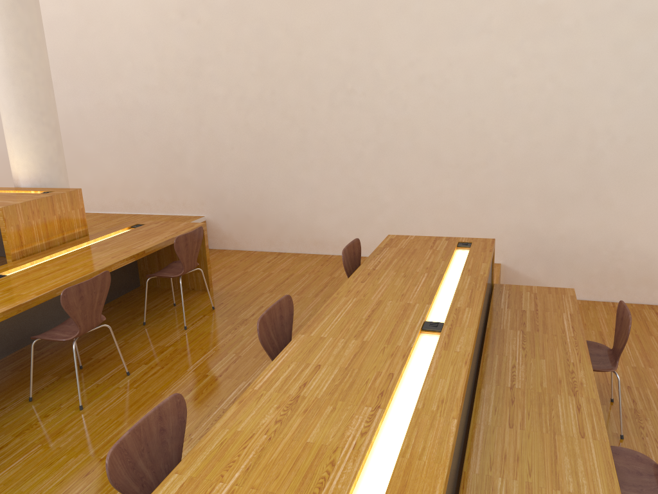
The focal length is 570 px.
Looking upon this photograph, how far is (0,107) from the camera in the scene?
464 cm

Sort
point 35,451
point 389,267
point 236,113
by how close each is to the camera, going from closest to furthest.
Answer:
1. point 35,451
2. point 389,267
3. point 236,113

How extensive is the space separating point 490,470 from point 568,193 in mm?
3603

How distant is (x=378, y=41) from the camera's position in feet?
17.2

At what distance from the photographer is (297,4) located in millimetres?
5380

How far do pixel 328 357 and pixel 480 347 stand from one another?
1094mm

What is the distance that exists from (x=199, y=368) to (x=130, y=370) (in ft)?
1.44

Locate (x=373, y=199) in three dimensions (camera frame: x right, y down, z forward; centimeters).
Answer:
(44, -47, 565)

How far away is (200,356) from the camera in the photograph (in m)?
3.75

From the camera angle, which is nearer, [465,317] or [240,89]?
[465,317]

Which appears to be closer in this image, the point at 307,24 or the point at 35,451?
the point at 35,451

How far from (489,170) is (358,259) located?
81.8 inches

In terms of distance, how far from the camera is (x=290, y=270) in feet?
18.0

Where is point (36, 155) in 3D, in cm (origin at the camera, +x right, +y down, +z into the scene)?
(-241, -76, 471)

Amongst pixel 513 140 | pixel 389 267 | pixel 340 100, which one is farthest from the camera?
pixel 340 100

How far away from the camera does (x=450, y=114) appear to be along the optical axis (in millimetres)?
5201

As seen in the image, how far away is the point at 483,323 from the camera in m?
3.23

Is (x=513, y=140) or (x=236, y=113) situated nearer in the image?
(x=513, y=140)

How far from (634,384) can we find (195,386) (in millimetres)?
2841

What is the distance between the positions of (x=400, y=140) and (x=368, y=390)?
374cm

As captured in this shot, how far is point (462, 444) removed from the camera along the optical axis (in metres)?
2.19

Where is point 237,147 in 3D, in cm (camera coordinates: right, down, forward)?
(-96, -104, 597)

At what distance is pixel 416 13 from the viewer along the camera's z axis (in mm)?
5067
